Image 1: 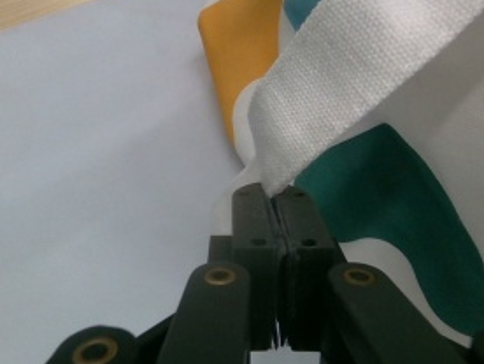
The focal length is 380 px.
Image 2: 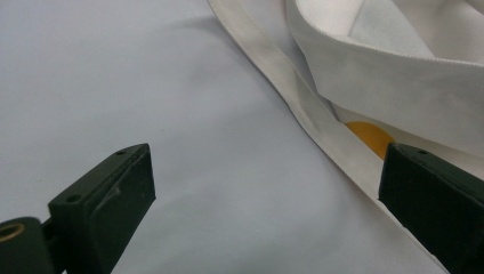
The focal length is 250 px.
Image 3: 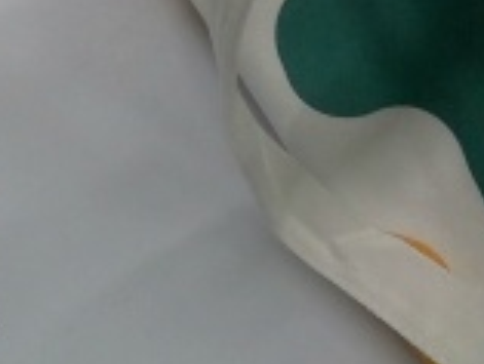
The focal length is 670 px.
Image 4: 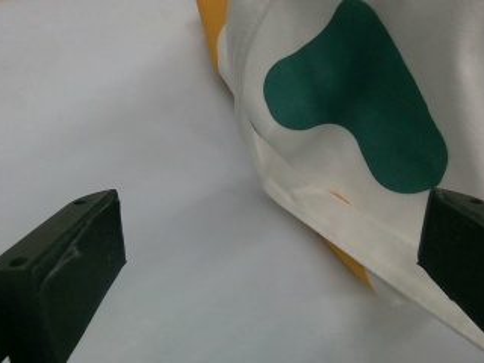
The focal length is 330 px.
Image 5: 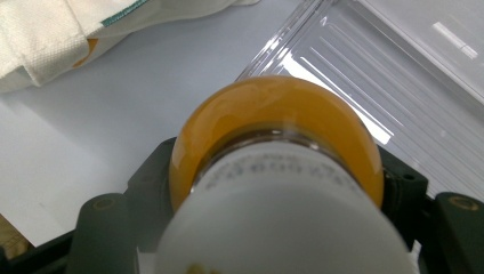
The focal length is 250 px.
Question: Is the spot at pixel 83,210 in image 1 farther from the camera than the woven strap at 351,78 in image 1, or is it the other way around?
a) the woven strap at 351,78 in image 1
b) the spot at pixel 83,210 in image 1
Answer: b) the spot at pixel 83,210 in image 1

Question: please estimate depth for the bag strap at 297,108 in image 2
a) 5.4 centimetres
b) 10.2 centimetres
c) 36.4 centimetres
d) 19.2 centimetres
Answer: d) 19.2 centimetres

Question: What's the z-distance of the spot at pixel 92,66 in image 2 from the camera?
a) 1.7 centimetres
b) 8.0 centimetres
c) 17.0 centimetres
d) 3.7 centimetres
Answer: c) 17.0 centimetres

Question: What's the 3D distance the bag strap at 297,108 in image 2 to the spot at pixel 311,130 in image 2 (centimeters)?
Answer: 2.1 centimetres

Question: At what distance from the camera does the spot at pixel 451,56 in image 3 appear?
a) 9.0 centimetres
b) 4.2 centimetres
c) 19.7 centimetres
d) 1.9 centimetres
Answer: c) 19.7 centimetres

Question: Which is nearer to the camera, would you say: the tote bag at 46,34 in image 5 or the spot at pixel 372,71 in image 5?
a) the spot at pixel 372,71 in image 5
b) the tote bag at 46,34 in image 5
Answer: b) the tote bag at 46,34 in image 5

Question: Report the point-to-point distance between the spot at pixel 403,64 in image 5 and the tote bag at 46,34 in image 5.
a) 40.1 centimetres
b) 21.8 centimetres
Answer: b) 21.8 centimetres

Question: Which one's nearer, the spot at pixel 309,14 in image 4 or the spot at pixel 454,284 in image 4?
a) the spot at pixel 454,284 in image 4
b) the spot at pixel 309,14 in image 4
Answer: a) the spot at pixel 454,284 in image 4

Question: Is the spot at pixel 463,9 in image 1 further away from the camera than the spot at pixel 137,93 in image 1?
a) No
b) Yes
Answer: a) No

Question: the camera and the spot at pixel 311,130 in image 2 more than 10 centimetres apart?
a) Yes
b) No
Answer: a) Yes

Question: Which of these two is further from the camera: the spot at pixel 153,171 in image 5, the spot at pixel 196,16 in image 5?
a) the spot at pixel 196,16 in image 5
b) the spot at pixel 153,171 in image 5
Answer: a) the spot at pixel 196,16 in image 5

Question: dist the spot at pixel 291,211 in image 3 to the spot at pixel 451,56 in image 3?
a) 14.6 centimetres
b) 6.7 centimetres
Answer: b) 6.7 centimetres

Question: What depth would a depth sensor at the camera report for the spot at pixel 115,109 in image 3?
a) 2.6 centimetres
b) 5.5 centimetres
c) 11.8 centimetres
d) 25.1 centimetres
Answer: d) 25.1 centimetres

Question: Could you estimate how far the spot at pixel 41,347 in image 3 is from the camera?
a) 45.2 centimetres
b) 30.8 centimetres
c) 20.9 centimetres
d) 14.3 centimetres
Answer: c) 20.9 centimetres

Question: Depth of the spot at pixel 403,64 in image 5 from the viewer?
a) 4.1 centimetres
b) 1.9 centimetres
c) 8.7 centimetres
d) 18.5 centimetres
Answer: d) 18.5 centimetres

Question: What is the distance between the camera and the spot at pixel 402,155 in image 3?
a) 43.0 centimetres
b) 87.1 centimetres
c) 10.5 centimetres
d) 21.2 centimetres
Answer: d) 21.2 centimetres

